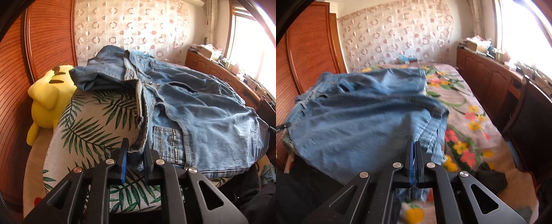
| 3D dist the spot at pixel (398, 168) to the wooden cabinet at (491, 77) | 4.3 feet |
| the wooden cabinet at (491, 77) camera depth | 2.9 feet |
| measured depth of the spot at pixel (435, 55) | 5.8 feet |
| depth reading for the spot at pixel (423, 54) | 5.9 feet |
| Euclidean distance the spot at pixel (423, 54) to the spot at pixel (350, 49) | 5.2 feet |
| estimated depth of the spot at pixel (350, 49) | 5.4 feet |
| nearest to cam (the spot at pixel (398, 168)|the spot at pixel (427, 29)) | The spot at pixel (398, 168) |
| dist the spot at pixel (427, 29) to the spot at pixel (490, 57) | 3.9 feet |
